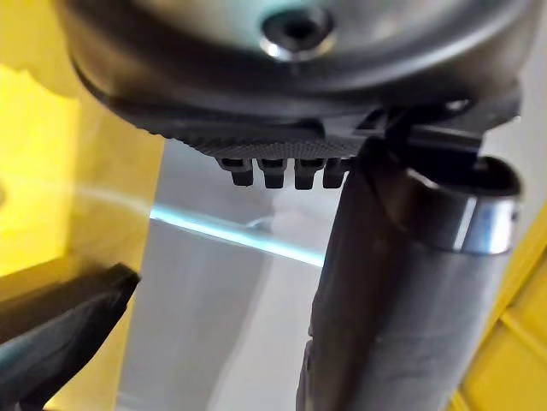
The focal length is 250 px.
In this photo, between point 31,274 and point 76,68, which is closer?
point 76,68

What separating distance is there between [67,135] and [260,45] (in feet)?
0.762

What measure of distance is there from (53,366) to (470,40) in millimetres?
361

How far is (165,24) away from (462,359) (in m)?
0.082

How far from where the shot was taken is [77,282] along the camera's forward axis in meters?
0.234

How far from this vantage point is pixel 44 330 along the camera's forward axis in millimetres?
200

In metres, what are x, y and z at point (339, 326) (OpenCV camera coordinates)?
(0.012, 0.024, 0.058)

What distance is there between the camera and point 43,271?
218mm

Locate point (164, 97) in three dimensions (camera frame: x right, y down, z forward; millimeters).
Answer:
(-24, -24, 50)

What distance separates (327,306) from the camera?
63 millimetres

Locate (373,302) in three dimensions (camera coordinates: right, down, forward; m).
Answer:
(0.017, 0.016, 0.050)

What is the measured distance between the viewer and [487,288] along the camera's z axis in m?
0.047

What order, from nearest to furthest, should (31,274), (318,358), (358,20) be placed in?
(358,20), (318,358), (31,274)

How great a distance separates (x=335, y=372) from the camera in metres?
0.061

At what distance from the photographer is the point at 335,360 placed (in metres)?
0.060

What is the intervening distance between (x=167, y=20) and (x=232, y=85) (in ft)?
0.043

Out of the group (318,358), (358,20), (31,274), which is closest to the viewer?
(358,20)

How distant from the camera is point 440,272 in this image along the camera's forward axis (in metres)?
0.044

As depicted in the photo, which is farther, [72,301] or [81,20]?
[72,301]

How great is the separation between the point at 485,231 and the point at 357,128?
0.106 ft

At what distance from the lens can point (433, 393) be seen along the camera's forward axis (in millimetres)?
53

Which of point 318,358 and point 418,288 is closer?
point 418,288

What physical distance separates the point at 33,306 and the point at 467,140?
28.8 centimetres
